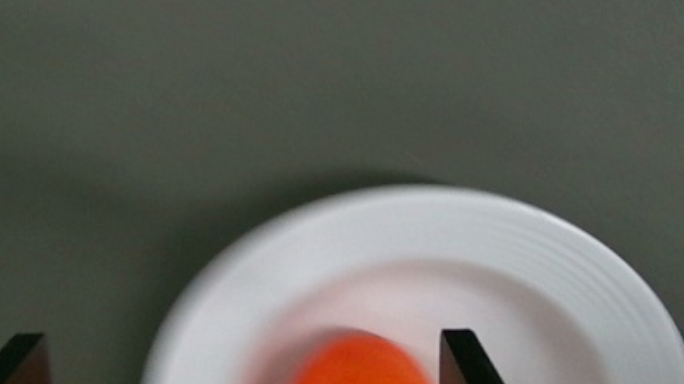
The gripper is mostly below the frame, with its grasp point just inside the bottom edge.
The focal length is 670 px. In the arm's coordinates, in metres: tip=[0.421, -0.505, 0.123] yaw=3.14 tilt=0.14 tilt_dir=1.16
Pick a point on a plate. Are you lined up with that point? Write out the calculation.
Plate: at (397, 262)
Spot straight below the gripper: (275, 234)
Gap right in the image ≈ 0.047 m
Gap up in the image ≈ -0.015 m
Image right, in the arm's axes = (cos(yaw), sin(yaw)) = (cos(3.14), sin(3.14)) = (-1.000, 0.002)
Image up, in the arm's axes = (-sin(yaw), cos(yaw)) = (-0.002, -1.000)
Move = gap right × image right + gap up × image up = 0.047 × (-1.000, 0.002) + (-0.015) × (-0.002, -1.000) = (-0.047, 0.015) m
Target = tip + move = (0.421, -0.505) + (-0.047, 0.015) = (0.374, -0.490) m
Length of the move = √((-0.047)² + 0.015²) = 0.049 m
Lined up (within 0.02 m)? 0.049 ≥ 0.02, so no
